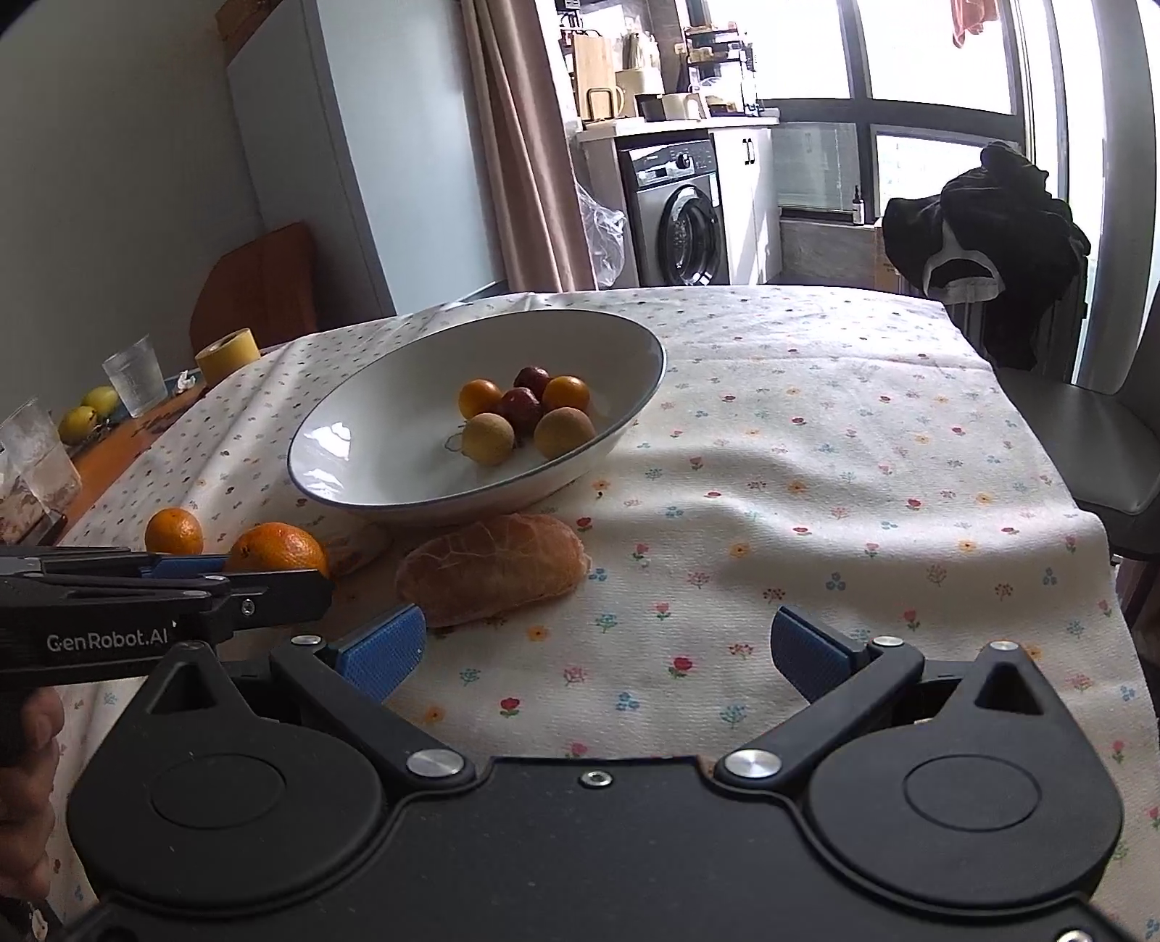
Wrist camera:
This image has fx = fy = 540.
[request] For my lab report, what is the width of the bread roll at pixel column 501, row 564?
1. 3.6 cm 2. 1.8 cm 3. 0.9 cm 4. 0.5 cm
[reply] 1
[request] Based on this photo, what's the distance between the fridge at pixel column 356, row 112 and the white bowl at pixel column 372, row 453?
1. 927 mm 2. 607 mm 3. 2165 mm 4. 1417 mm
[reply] 1
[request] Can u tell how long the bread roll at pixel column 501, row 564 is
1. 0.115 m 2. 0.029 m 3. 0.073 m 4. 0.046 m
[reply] 3
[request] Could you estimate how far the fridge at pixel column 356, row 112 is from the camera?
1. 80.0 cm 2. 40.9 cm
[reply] 1
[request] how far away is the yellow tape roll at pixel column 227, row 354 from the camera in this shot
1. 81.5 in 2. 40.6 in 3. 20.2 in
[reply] 3
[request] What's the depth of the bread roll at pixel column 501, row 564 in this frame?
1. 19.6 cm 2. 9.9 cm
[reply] 1
